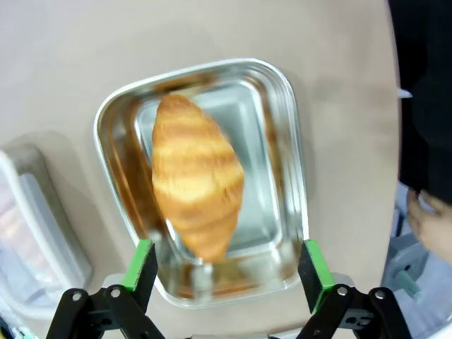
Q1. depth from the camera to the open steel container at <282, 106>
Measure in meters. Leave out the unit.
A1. 0.157

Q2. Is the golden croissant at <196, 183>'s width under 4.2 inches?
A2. yes

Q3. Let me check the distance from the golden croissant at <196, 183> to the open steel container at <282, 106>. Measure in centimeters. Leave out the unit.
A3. 7.6

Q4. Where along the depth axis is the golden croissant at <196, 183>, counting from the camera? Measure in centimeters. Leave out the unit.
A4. 16.8

